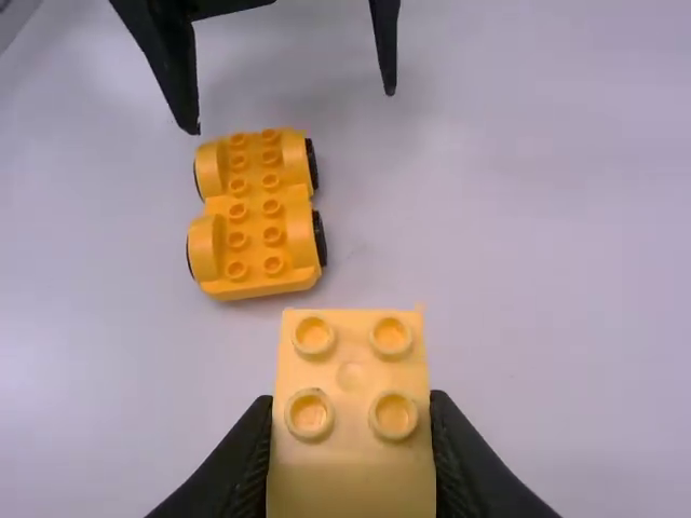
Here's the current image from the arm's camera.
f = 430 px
> Any idea how far the yellow block near x=352, y=431 is from pixel x=91, y=21?
Roughly 40.3 cm in a straight line.
> Any idea how far pixel x=661, y=451 is from pixel x=671, y=256?
Roughly 9.1 cm in a straight line.
> Any idea how far pixel x=352, y=459 is from pixel x=268, y=84?
Roughly 26.1 cm in a straight line.
> Any idea how far pixel x=542, y=32 is from pixel x=218, y=365?
Roughly 29.6 cm in a straight line.
